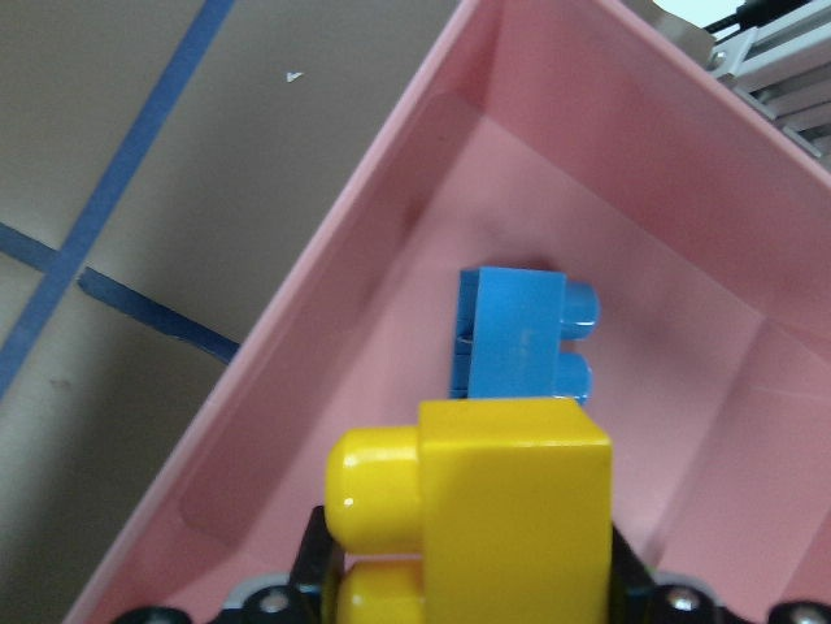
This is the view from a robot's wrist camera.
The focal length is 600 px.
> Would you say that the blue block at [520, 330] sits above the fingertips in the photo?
Yes.
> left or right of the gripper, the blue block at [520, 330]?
right
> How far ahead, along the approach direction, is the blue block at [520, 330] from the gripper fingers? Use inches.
Still 3.7 inches.
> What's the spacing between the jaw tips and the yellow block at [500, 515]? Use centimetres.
4.5 centimetres in a straight line.
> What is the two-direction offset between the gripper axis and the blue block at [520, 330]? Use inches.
It's 1.1 inches right and 1.6 inches up.
